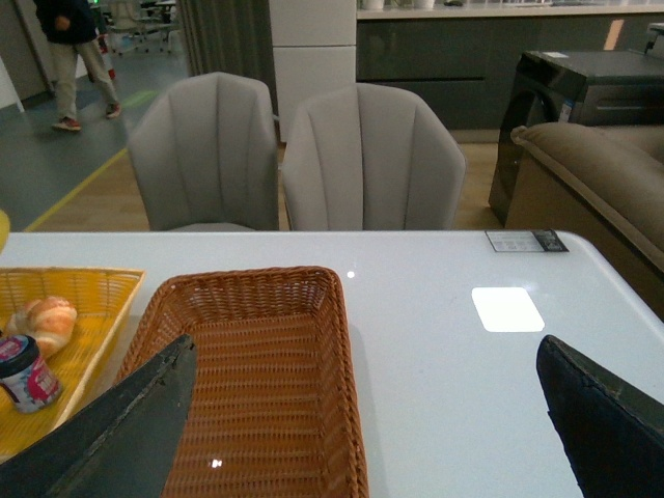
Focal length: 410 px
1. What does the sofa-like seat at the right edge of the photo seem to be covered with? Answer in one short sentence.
It seems to be covered in soft fabric or leather.
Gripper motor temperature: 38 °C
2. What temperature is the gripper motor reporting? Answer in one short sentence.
The gripper motor is reporting 38 °C.
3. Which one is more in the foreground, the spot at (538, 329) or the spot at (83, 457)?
The spot at (83, 457) is closest.
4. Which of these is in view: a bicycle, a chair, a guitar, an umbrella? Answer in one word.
Chair
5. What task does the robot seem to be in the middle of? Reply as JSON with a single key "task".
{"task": "moving items between containers on a table"}
